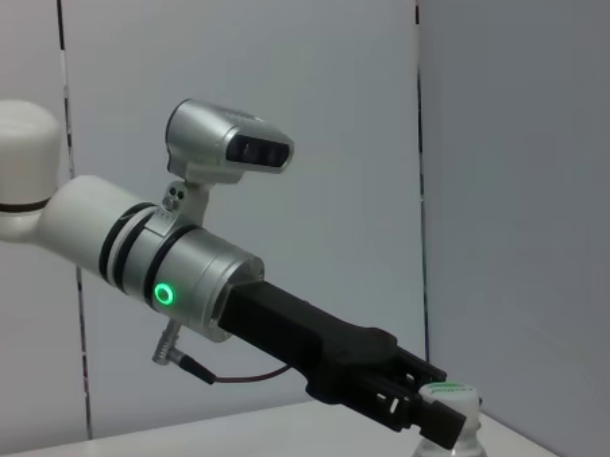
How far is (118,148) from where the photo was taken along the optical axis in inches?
34.11

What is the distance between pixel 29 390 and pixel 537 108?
0.589 metres

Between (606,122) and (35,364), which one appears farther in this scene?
(35,364)

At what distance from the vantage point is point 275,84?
90.9 centimetres

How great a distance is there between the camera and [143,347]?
0.902m

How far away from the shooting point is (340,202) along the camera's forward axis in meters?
0.948

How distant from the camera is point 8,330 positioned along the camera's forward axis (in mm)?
858

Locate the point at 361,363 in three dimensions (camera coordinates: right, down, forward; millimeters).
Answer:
(31, 74, 453)

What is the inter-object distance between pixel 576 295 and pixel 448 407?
14.02 inches

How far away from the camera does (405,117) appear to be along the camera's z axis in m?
0.961

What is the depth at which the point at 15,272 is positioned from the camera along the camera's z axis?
854 millimetres

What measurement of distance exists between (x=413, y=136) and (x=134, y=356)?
1.334 ft

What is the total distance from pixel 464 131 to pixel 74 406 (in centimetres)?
51.2

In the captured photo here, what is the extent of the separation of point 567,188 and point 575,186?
11 mm

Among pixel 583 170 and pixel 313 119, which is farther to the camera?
pixel 313 119

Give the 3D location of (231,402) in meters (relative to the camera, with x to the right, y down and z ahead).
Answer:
(-0.083, 0.197, 0.939)

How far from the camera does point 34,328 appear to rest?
0.865 meters

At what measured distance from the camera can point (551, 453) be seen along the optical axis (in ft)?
2.597

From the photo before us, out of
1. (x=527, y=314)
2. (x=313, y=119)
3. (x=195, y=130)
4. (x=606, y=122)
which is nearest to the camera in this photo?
(x=195, y=130)

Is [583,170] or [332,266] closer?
[583,170]

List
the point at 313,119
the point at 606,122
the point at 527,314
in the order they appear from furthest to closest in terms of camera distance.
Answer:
the point at 313,119, the point at 527,314, the point at 606,122

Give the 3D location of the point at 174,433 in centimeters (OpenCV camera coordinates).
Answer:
(-13.8, 21.8, 88.7)

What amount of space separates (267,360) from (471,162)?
0.324 metres
